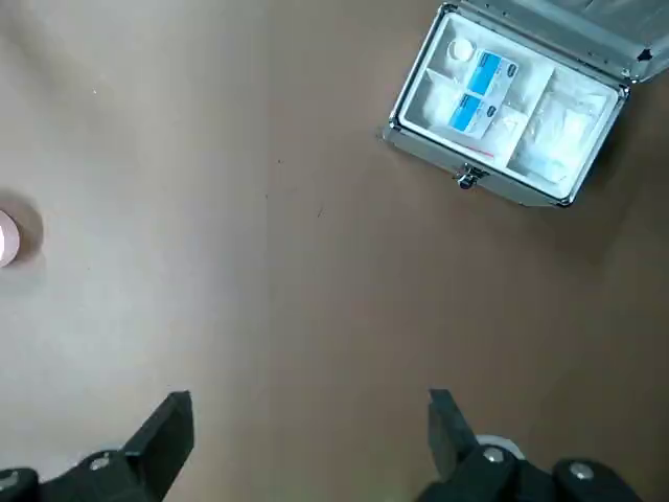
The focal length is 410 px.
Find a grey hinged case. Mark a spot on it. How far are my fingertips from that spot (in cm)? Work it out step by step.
Where the fingertips would meet: at (313, 394), depth ≈ 15.6 cm
Grey hinged case: at (514, 94), depth ≈ 49.3 cm
Ahead = object depth - fingertip depth = 49.3 - 15.6 = 33.7 cm
Right of the fingertips ≈ 22.8 cm
Down from the fingertips ≈ -24.9 cm
Distance = √(ahead² + right² + down²) = √(33.7² + 22.8² + (-24.9)²) = 47.7 cm
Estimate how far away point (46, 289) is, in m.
0.653
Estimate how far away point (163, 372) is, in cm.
66.3
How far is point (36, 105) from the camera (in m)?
0.617
